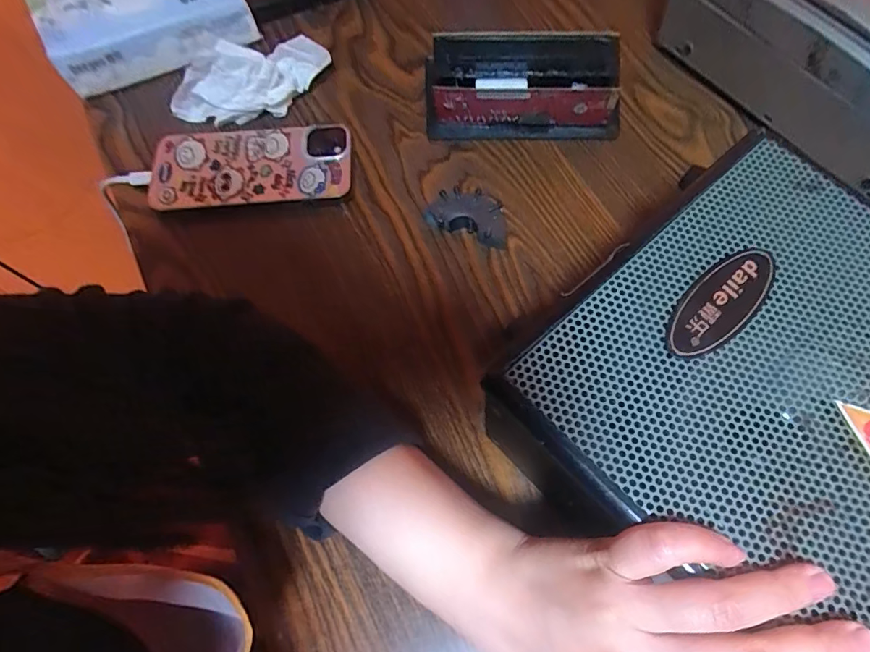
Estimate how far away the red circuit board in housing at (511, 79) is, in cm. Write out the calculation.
Edge pixels: (424, 86), (620, 85)
True span across the view: about 15.1 cm
Apparent span = sqrt((620 - 424)^2 + (86 - 85)^2) = 196 px
Focal length: about 460 px
Depth = focal length * true span / apparent span = 460 * 15.1 / 196 = 35.4 cm
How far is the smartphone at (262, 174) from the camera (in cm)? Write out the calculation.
Edge pixels: (149, 174), (352, 161)
True span across the view: about 15.5 cm
Apparent span = sqrt((352 - 149)^2 + (174 - 161)^2) = 203 px
Depth = focal length * true span / apparent span = 460 * 15.5 / 203 = 35.1 cm
